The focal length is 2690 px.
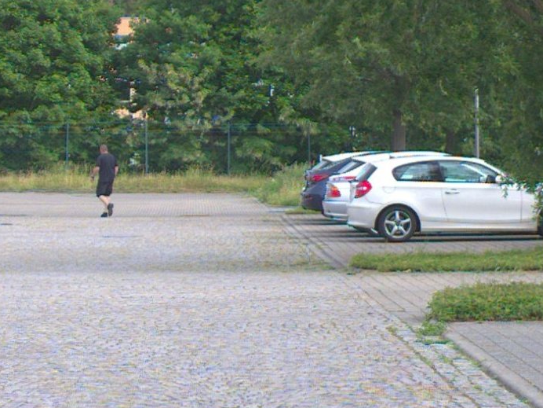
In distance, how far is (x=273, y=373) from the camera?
1849 cm

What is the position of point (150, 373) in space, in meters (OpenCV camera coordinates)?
(-0.84, 1.16, 18.56)

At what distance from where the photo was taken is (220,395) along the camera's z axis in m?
17.0

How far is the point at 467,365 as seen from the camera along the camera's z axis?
19159mm

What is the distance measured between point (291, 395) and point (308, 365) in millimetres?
2241

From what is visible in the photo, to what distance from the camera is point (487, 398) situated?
16837mm

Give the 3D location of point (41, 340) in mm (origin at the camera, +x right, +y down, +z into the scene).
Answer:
(-1872, 1096, 21797)

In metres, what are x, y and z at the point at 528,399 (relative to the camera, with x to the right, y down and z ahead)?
(1.58, 1.19, 16.58)

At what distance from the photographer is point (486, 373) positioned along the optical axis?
1854 centimetres

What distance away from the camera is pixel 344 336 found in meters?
22.2

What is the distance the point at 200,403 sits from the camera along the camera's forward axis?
16403 millimetres

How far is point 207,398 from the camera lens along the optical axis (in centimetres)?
1660

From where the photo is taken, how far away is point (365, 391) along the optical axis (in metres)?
17.2
